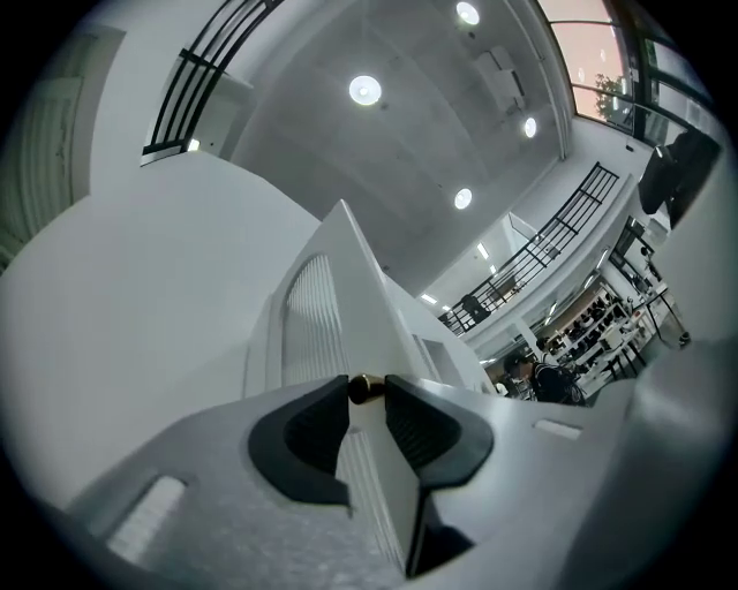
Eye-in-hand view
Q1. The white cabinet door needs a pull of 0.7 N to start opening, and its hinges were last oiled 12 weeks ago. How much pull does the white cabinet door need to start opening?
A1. The white cabinet door needs a pull of 0.7 N to start opening.

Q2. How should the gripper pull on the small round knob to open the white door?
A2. Grip the knob firmly but gently and pull it slowly along the door's natural swing so the fingers don't slip off.

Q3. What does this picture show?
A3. A gripper with black fingers holds a small brass-coloured knob on a white cabinet door, in a bright, high-ceilinged room with black railings on an upper level and a busy work area in the background.

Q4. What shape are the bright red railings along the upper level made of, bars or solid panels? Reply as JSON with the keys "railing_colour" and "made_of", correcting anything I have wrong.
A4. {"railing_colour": "black, not bright red", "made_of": "bars"}

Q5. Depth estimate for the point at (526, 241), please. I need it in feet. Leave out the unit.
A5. 14.8

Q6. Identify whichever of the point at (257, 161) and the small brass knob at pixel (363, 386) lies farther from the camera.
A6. point at (257, 161)

